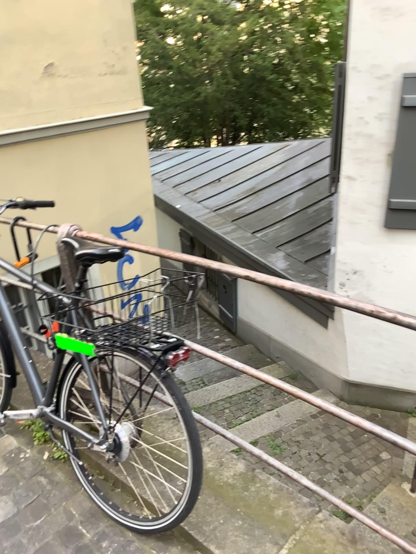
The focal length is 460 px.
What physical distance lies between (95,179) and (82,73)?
97 cm

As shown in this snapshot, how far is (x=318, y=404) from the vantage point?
4.06ft

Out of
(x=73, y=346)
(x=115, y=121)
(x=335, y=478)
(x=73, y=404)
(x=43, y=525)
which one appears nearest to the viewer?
(x=73, y=346)

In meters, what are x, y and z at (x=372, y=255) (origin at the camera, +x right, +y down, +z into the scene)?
(1.44, -0.18, 4.04)

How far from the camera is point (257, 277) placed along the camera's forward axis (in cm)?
126

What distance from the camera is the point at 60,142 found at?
4.18m

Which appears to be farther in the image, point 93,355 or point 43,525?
point 43,525

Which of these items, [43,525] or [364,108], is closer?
[43,525]

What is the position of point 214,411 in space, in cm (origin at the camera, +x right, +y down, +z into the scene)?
(6, 139, 468)

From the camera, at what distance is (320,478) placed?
3826 millimetres

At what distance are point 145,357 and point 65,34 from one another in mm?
3519

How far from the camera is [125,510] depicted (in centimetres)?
172

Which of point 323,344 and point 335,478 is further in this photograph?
point 323,344

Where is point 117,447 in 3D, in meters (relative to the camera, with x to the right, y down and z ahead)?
(-0.34, 0.63, 1.68)

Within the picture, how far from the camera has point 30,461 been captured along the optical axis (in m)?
2.06

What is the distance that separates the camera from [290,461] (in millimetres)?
4012

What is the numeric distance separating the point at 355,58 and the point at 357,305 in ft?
9.93

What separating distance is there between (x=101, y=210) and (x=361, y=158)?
2553 mm

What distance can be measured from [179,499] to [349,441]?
3051 mm

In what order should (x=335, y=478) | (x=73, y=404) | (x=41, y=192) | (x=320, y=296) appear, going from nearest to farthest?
(x=320, y=296) → (x=73, y=404) → (x=335, y=478) → (x=41, y=192)

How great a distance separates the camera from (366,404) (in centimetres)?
469

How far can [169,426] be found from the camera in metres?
2.11

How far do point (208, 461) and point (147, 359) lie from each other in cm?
66
